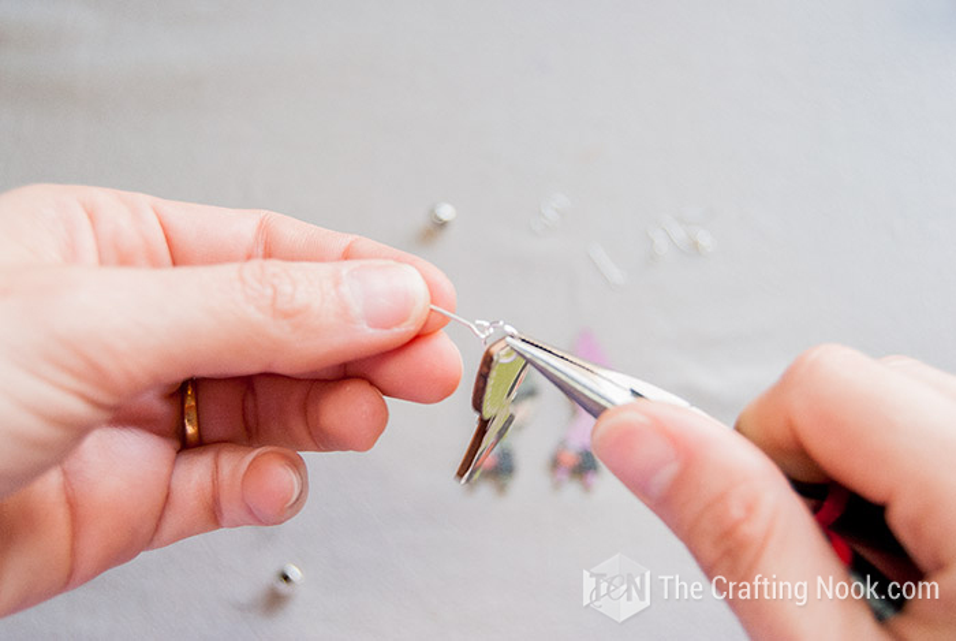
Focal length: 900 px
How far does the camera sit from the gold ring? 6.6 inches
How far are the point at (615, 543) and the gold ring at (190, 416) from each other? 3.5 inches
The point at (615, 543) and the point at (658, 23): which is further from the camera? the point at (658, 23)
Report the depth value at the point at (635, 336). 8.1 inches
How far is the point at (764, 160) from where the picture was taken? 8.8 inches
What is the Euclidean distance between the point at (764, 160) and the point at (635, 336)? 2.3 inches
